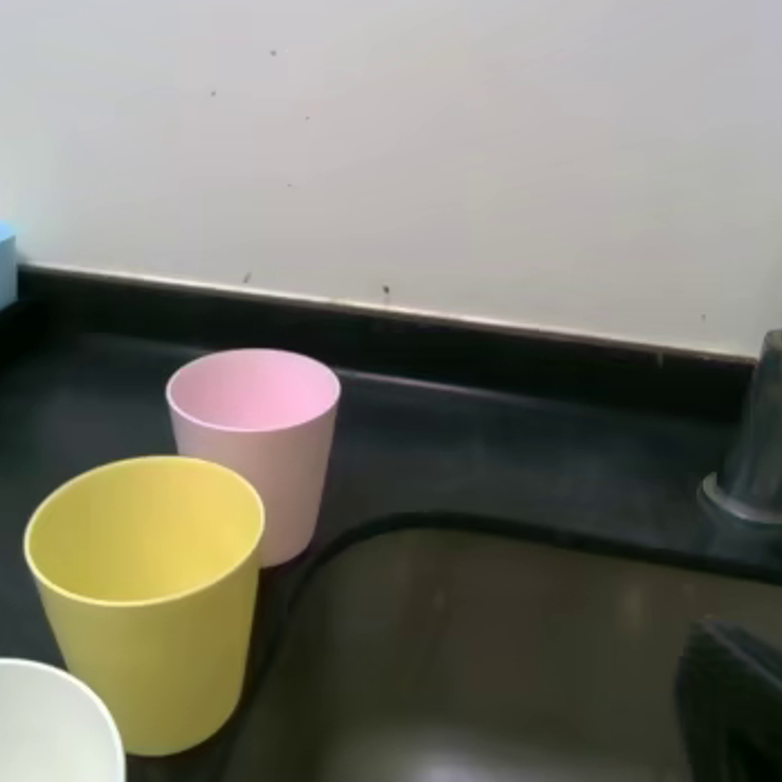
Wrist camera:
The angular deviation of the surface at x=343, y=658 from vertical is 88 deg.
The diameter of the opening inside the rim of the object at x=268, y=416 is 7cm.
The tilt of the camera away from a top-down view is 62 deg.
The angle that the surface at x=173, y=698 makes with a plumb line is 3 deg.
